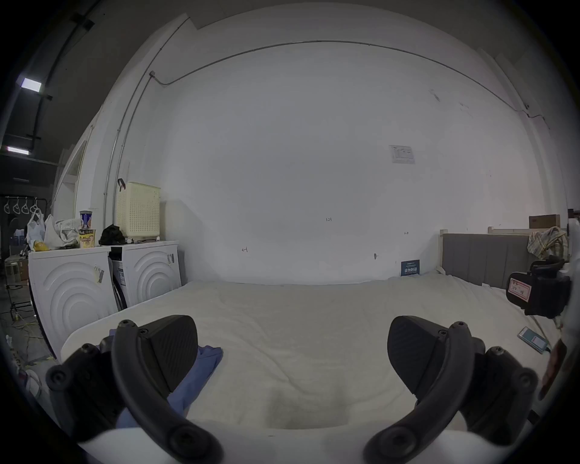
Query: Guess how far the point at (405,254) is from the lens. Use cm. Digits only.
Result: 111.5
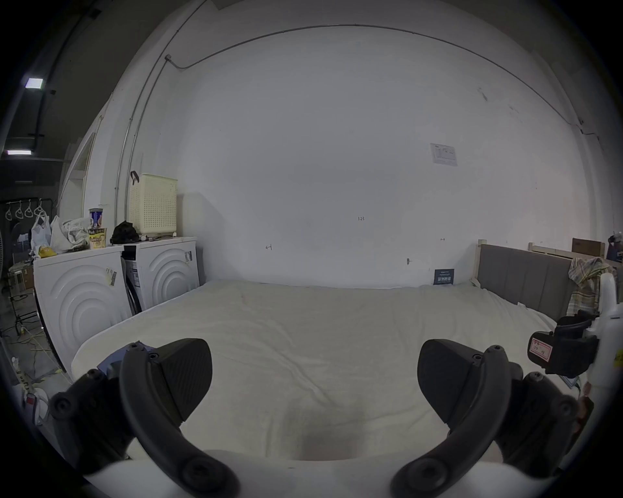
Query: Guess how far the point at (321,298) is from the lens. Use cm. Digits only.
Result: 98.3
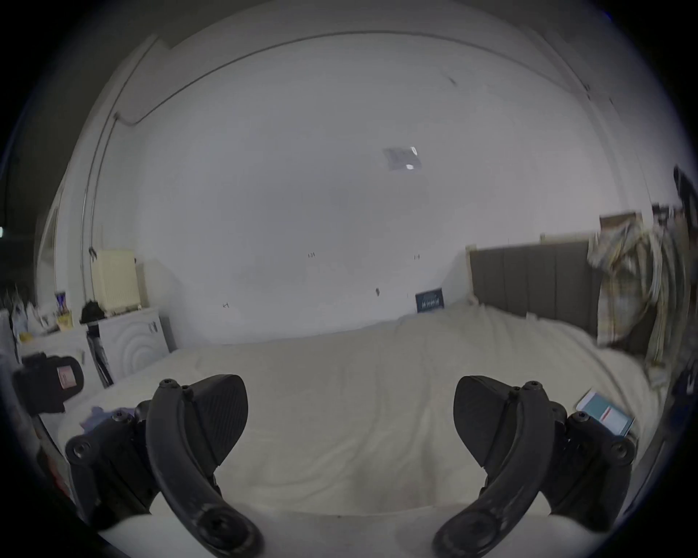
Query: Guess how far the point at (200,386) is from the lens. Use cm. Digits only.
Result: 6.5
